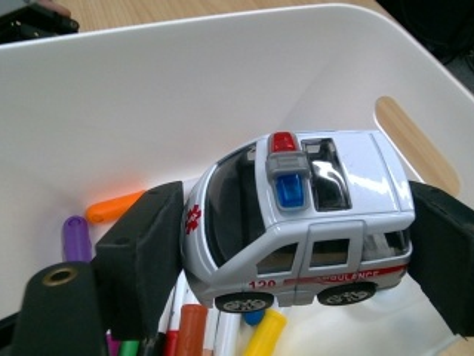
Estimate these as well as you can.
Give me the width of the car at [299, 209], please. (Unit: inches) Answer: Around 2.3 inches across.
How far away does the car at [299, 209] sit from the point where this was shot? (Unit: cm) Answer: I'd say 7.5 centimetres.
